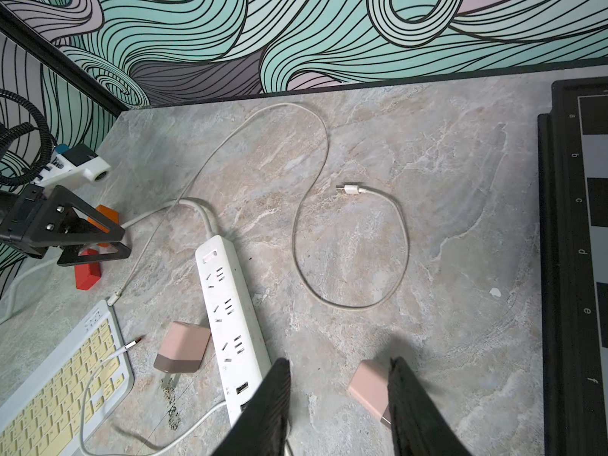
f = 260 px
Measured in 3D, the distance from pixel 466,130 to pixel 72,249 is 532 mm.
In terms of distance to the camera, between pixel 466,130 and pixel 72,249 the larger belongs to pixel 72,249.
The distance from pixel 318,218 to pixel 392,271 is 106 mm.
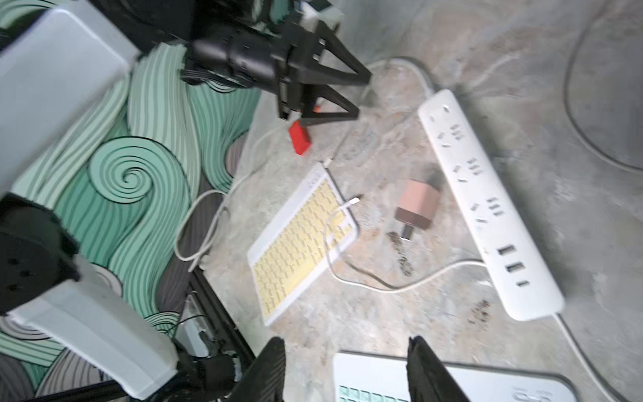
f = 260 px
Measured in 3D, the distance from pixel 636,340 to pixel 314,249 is 334 mm.
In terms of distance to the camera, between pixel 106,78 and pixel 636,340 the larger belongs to pixel 106,78.
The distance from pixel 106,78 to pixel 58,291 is 207 mm.
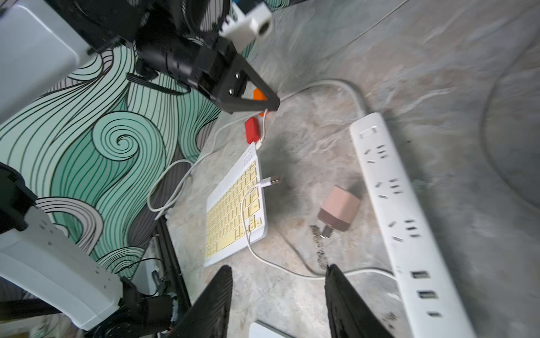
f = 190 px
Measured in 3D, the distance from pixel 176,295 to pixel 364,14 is 655 mm.
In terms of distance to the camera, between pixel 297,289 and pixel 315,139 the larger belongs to pixel 315,139.
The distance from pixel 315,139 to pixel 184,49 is 213 mm.
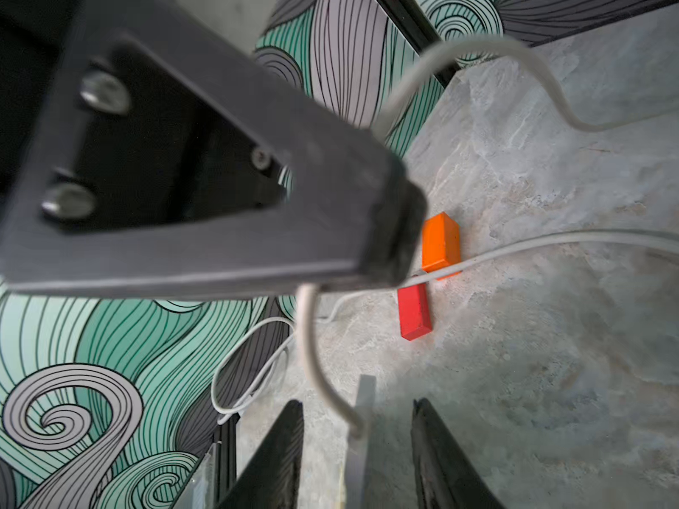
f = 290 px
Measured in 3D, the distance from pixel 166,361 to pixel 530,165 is 609 mm.
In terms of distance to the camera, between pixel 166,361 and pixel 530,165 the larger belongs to pixel 166,361.
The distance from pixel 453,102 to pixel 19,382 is 778 mm.
